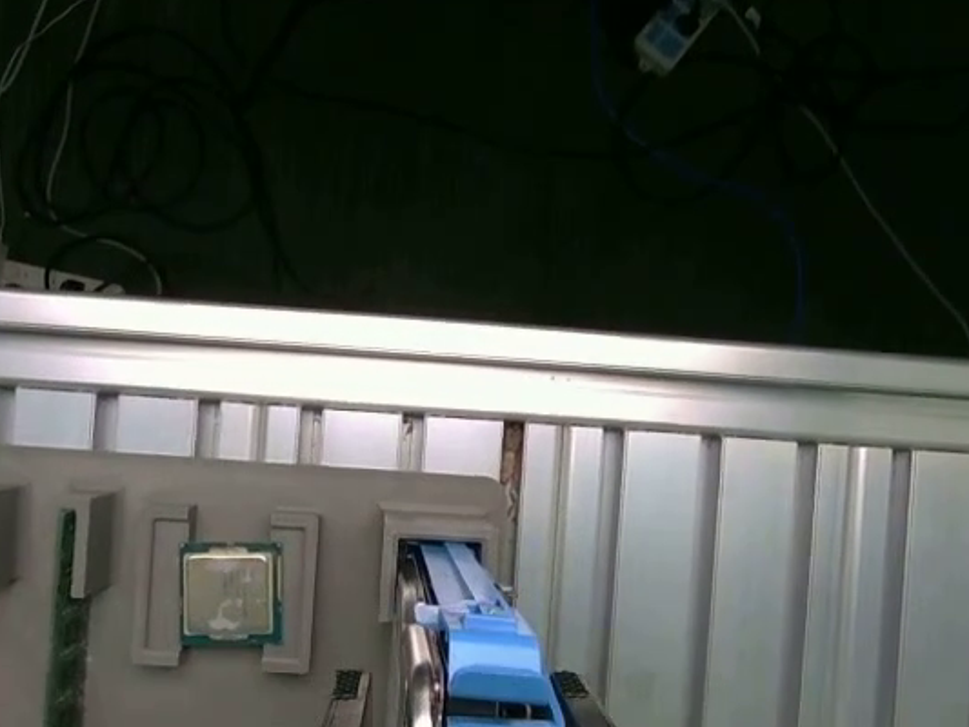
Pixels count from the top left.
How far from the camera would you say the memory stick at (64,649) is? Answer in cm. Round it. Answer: Approximately 25 cm.
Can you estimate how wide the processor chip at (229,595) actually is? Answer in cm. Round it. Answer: Maybe 4 cm.
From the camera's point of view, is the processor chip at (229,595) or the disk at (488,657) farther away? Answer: The processor chip is further.
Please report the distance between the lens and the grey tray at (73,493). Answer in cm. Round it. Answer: Its depth is about 25 cm.
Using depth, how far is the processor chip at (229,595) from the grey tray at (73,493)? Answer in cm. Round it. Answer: Around 7 cm.
